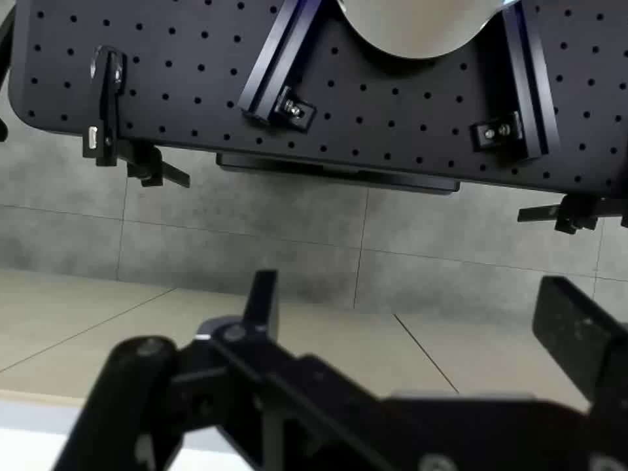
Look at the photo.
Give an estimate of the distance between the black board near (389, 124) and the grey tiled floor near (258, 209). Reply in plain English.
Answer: They're about 83.2 centimetres apart.
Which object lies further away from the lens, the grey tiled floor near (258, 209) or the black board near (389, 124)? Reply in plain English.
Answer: The grey tiled floor is further.
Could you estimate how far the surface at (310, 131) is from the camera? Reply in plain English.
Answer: About 42.0 centimetres.
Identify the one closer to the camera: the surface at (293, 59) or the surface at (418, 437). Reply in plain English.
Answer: That's the surface at (418, 437).
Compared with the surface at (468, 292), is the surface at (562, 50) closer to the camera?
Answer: yes
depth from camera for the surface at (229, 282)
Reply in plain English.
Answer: Somewhere near 122.7 centimetres.
